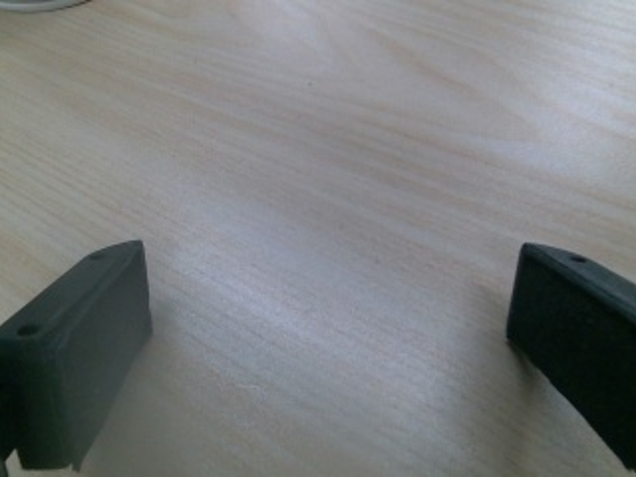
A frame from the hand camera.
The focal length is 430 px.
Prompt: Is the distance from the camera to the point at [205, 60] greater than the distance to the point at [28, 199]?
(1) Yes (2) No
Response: (1)

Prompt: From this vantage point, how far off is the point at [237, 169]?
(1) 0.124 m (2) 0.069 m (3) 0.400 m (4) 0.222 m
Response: (1)

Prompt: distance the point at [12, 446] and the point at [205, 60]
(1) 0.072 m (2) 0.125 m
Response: (2)

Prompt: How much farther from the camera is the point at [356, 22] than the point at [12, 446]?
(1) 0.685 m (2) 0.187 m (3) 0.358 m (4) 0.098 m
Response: (4)

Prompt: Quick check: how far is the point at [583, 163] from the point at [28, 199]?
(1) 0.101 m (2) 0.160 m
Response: (2)

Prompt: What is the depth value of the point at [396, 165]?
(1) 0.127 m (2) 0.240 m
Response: (1)

